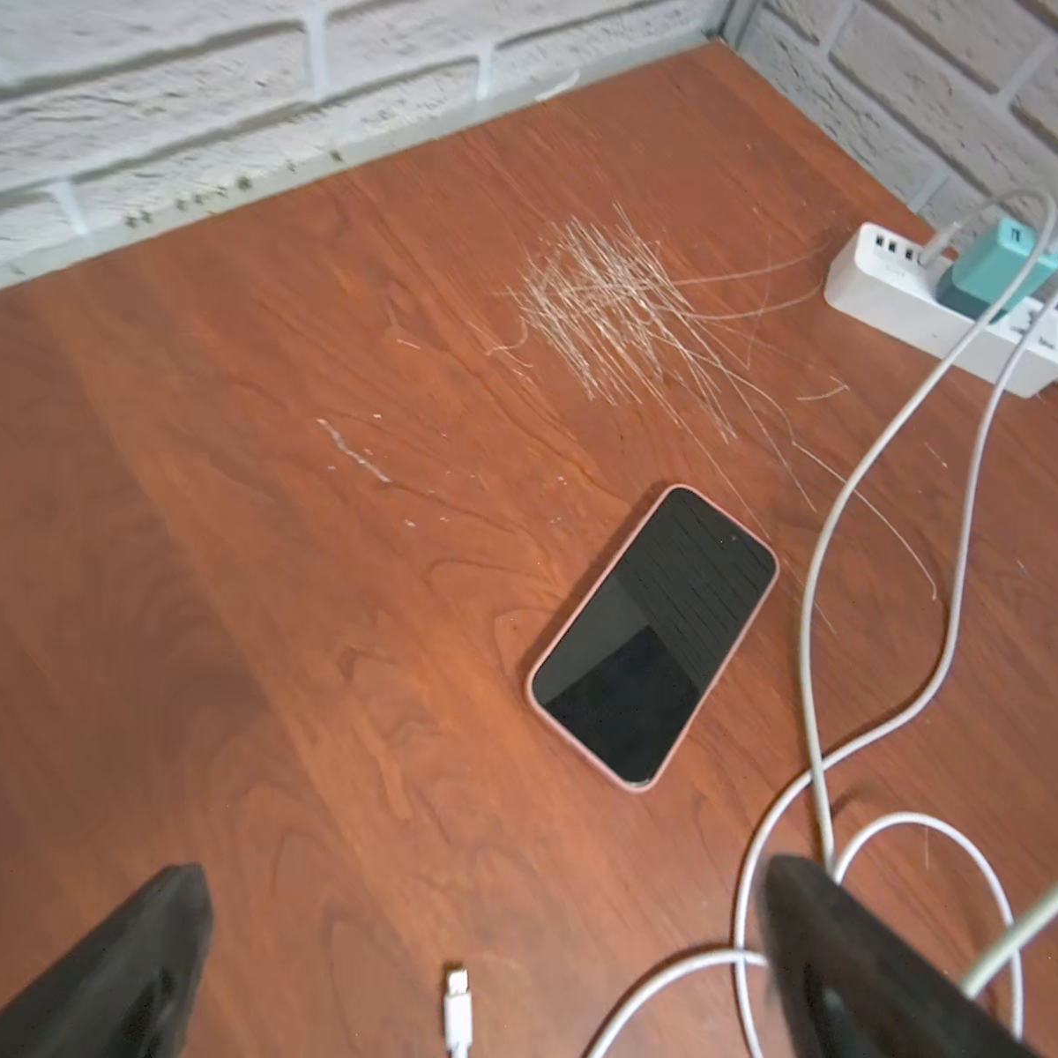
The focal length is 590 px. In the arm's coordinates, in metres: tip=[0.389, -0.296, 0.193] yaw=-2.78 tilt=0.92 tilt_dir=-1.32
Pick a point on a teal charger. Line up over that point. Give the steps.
Teal charger: pixel (971, 284)
Spot straight below the gripper: (436, 855)
Gap right in the image ≈ 0.316 m
Gap up in the image ≈ 0.292 m
Image right, in the arm's axes = (cos(yaw), sin(yaw)) = (cos(-2.78), sin(-2.78)) = (-0.935, -0.354)
Image up, in the arm's axes = (-sin(yaw), cos(yaw)) = (0.354, -0.935)
Move = gap right * image right + gap up * image up = 0.316 * (-0.935, -0.354) + 0.292 * (0.354, -0.935) = (-0.192, -0.385) m
Goal = tip + move = (0.389, -0.296) + (-0.192, -0.385) = (0.197, -0.681) m
Length of the move = sqrt((-0.192)^2 + (-0.385)^2) = 0.430 m
Lined up before the move (within 0.02 m)? 0.430 >= 0.02, so no
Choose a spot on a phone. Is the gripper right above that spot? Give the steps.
Phone: pixel (623, 677)
Spot straight below the gripper: (436, 855)
Gap right in the image ≈ 0.088 m
Gap up in the image ≈ 0.071 m
Image right, in the arm's axes = (cos(yaw), sin(yaw)) = (cos(-2.78), sin(-2.78)) = (-0.935, -0.354)
Image up, in the arm's axes = (-sin(yaw), cos(yaw)) = (0.354, -0.935)
Move = gap right * image right + gap up * image up = 0.088 * (-0.935, -0.354) + 0.071 * (0.354, -0.935) = (-0.057, -0.098) m
Goal = tip + move = (0.389, -0.296) + (-0.057, -0.098) = (0.332, -0.394) m
Length of the move = sqrt((-0.057)^2 + (-0.098)^2) = 0.113 m
Lined up (within 0.02 m)? 0.113 >= 0.02, so no
